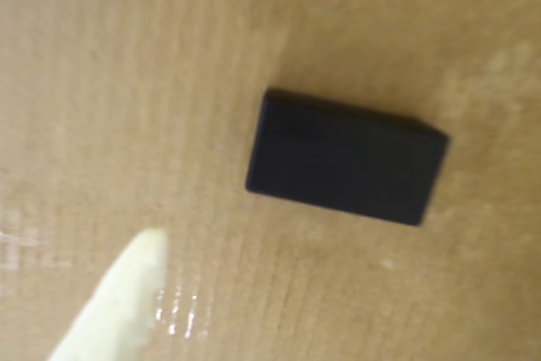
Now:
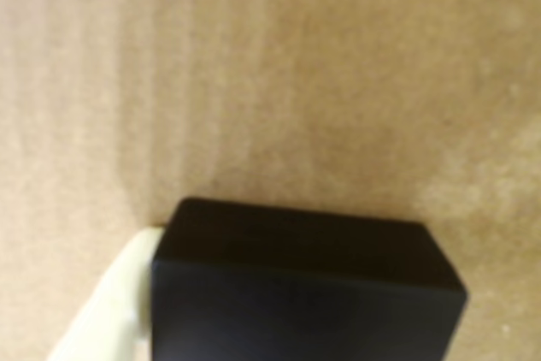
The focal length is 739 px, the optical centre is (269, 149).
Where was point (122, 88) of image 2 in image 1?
[251, 10]
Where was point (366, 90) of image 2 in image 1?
[400, 21]
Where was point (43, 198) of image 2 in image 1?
[185, 88]
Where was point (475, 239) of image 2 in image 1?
[464, 138]
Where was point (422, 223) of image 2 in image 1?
[431, 121]
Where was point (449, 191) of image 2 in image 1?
[449, 98]
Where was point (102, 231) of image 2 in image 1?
[219, 116]
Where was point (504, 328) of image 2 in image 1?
[483, 221]
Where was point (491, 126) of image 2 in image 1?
[475, 51]
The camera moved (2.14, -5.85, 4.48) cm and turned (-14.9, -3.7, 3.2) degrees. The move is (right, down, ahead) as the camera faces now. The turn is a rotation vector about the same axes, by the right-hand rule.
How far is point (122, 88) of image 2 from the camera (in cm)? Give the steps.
Match in image 1: (251, 10)
Lens distortion: small
Without the rotation = (251, 10) rotated by (14.9, 3.7, -3.2) degrees = (285, -204)
Parallax in y = -204 - 88 = -292 px
Pixels from centre = -204 - 149 = -353 px
Depth = (focal length × move down - pixels from centre × move ahead) / parallax = (739 × (-5.85) - (-353) × 4.48) / (-292) = (-4323.15 - (-1581.44)) / (-292) = -2741.71 / (-292) = 9.4 cm
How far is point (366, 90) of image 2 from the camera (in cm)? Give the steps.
Match in image 1: (400, 21)
Lens distortion: small
Without the rotation = (400, 21) rotated by (14.9, 3.7, -3.2) degrees = (450, -204)
Parallax in y = -204 - 90 = -294 px
Pixels from centre = -204 - 149 = -353 px
Depth = (focal length × move down - pixels from centre × move ahead) / parallax = (739 × (-5.85) - (-353) × 4.48) / (-294) = (-4323.15 - (-1581.44)) / (-294) = -2741.71 / (-294) = 9.3 cm
